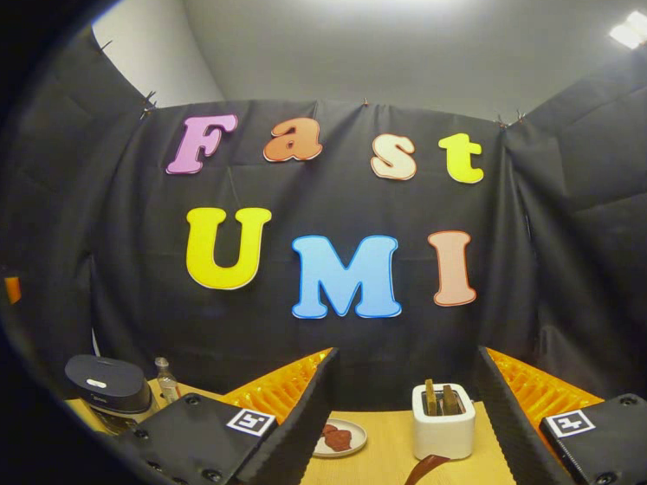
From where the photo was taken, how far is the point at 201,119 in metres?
1.14

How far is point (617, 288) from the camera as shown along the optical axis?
0.43m

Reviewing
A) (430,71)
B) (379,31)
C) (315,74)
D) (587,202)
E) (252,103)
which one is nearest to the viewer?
(587,202)

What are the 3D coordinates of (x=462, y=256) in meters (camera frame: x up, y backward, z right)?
(-0.063, -0.931, 0.505)

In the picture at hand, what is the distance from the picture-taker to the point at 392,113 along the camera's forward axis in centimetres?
117.8

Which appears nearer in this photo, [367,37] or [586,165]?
[586,165]

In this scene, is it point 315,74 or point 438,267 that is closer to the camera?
point 438,267

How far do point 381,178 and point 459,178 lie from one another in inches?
13.34

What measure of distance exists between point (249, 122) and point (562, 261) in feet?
4.65

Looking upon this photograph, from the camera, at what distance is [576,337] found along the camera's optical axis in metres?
0.56

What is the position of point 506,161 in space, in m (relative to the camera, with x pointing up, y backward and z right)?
(0.435, -1.027, 0.815)

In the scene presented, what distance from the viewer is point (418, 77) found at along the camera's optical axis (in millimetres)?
2112

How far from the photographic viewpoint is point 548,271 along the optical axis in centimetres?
72.5

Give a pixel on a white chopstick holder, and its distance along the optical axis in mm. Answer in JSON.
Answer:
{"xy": [443, 423], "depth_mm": 379}

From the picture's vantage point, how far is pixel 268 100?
3.917 ft

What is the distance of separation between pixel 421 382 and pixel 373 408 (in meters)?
0.21

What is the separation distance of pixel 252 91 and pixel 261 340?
3070mm

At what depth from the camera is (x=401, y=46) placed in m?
1.78
